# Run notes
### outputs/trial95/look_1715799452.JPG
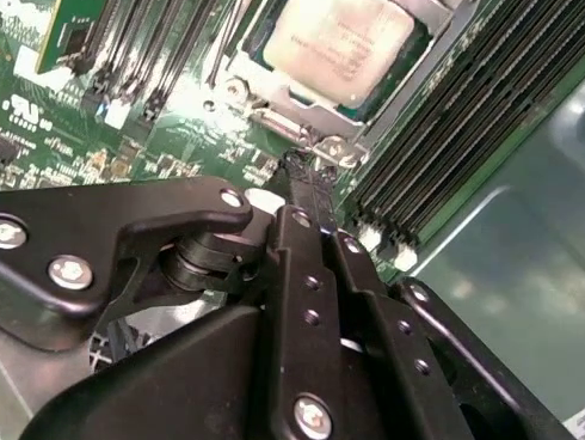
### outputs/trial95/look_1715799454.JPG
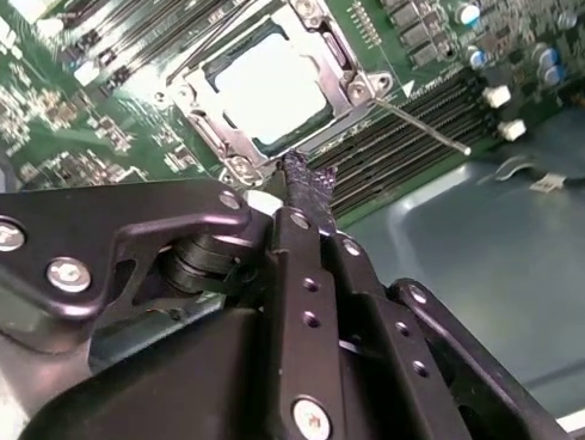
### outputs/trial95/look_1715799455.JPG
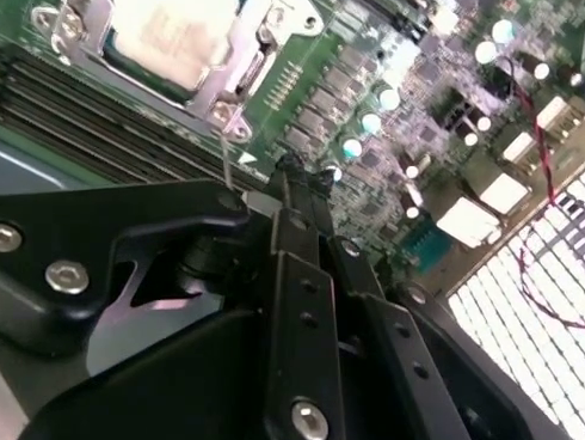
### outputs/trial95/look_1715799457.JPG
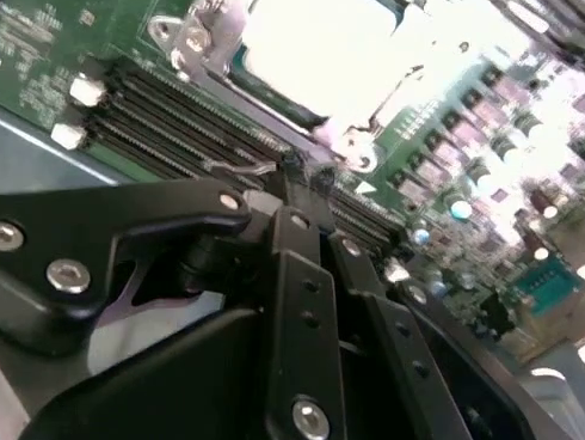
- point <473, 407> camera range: 9.7 centimeters.
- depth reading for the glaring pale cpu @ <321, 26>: 16.3 centimeters.
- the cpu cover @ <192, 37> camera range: 16.6 centimeters.
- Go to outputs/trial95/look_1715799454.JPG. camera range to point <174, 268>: 10.6 centimeters.
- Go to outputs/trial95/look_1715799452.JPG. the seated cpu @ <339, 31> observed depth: 16.7 centimeters.
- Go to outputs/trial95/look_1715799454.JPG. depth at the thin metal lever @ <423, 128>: 23.9 centimeters.
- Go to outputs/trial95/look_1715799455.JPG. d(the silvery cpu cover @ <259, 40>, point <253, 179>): 6.5 centimeters.
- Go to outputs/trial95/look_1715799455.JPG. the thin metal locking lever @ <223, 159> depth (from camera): 22.2 centimeters.
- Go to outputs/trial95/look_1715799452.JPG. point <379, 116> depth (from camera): 19.0 centimeters.
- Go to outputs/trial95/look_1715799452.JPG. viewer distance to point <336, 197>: 21.4 centimeters.
